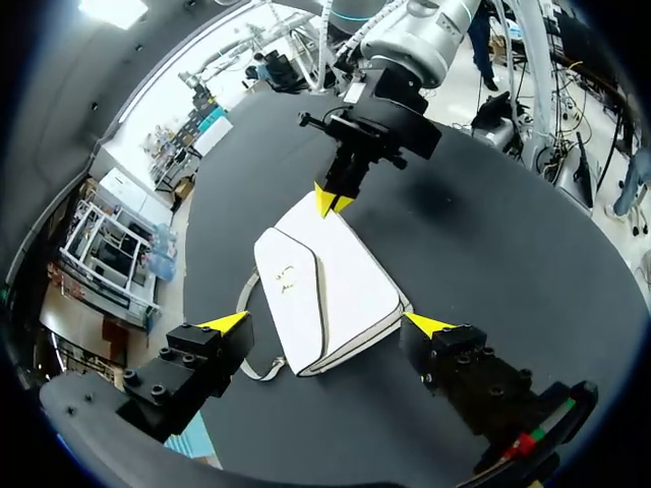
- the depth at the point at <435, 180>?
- ~264 mm.
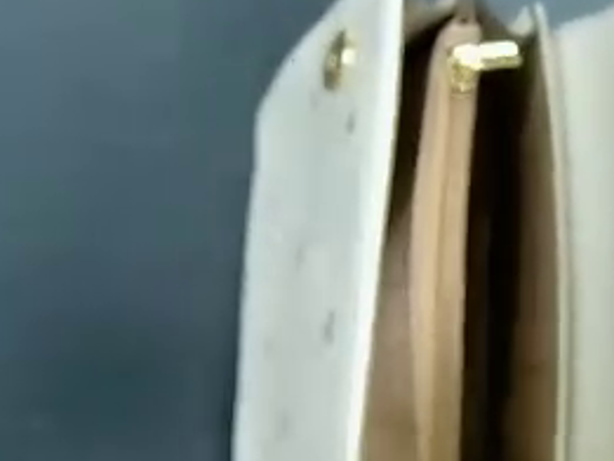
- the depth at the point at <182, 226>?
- ~214 mm.
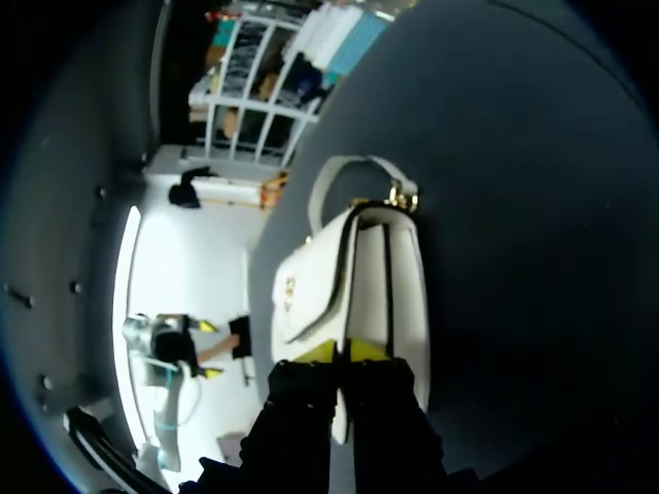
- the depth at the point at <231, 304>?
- ~2620 mm.
